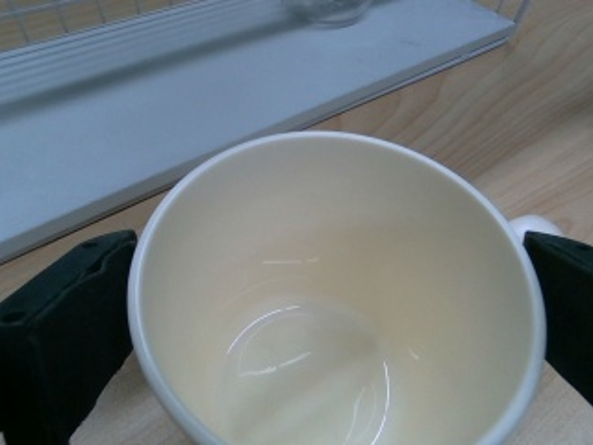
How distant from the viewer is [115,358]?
3.06 inches

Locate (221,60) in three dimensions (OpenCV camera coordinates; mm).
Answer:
(-48, -104, 256)

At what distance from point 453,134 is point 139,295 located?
0.746 ft

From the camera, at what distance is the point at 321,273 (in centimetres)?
12.7

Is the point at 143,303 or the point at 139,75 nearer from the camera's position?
the point at 143,303

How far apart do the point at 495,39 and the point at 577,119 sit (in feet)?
0.296

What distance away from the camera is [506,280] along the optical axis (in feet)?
0.278

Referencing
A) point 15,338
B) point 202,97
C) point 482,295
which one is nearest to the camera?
point 15,338

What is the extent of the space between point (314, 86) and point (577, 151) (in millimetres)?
166

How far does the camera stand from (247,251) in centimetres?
11.1

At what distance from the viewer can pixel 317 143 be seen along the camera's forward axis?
100 mm

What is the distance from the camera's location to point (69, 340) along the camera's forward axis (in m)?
0.065

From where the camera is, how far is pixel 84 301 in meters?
0.069

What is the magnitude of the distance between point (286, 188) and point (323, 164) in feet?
0.037

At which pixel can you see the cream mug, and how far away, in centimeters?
[338, 297], 13.2 centimeters

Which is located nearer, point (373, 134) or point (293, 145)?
point (293, 145)

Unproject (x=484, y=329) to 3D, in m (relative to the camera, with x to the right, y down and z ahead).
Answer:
(0.041, 0.023, 0.088)

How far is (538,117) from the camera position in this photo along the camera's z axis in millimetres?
268
